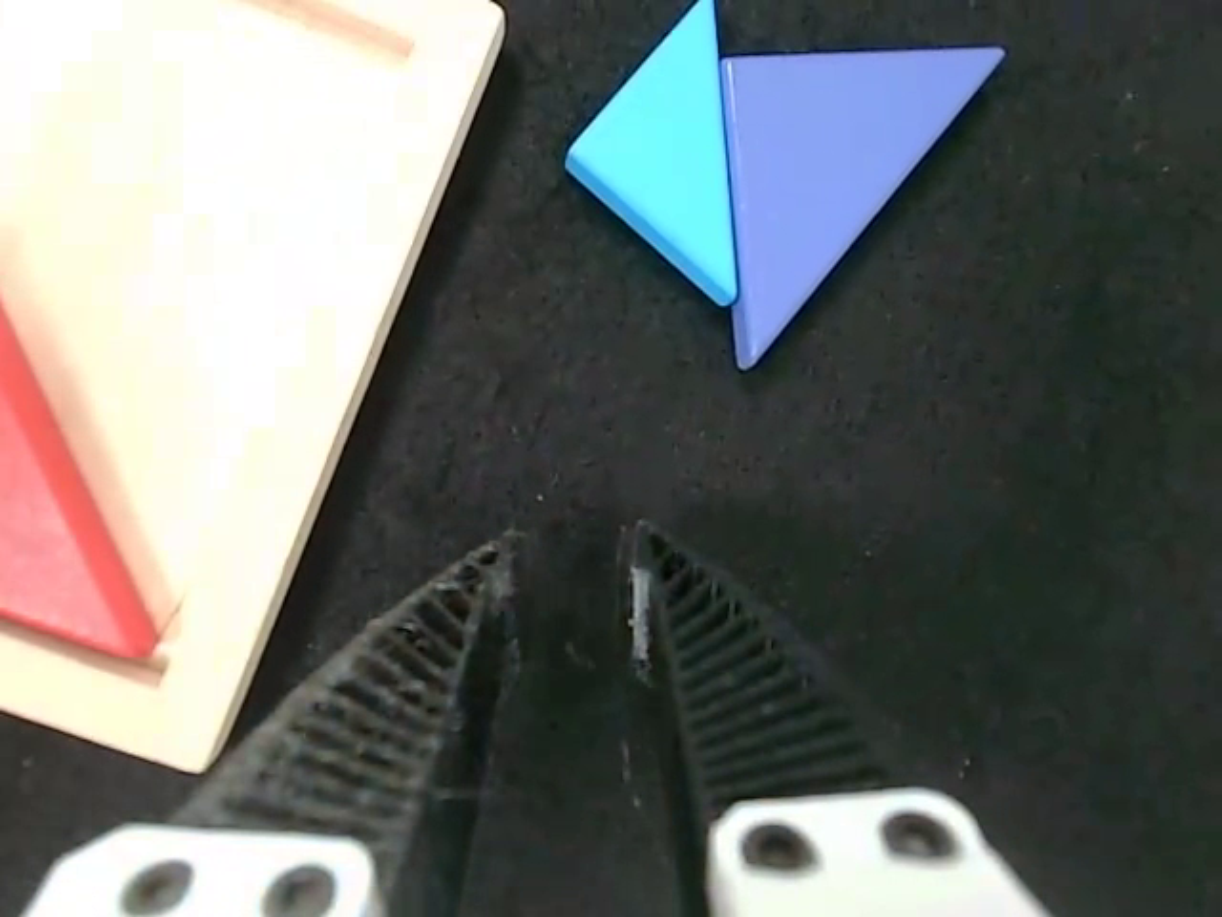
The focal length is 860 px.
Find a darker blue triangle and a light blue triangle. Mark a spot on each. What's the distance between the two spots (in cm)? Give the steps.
Darker blue triangle: at (841, 153), depth ≈ 14.2 cm
Light blue triangle: at (669, 142), depth ≈ 13.8 cm
Offset across the image ≈ 2.8 cm
Depth offset = 14.2 − 13.8 = 0.4 cm
Total distance = √(offset across the image² + depth offset²) = √(2.8² + 0.4²) = 2.8 cm
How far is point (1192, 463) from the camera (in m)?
0.159
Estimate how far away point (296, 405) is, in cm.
13.7
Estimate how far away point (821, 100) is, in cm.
14.1
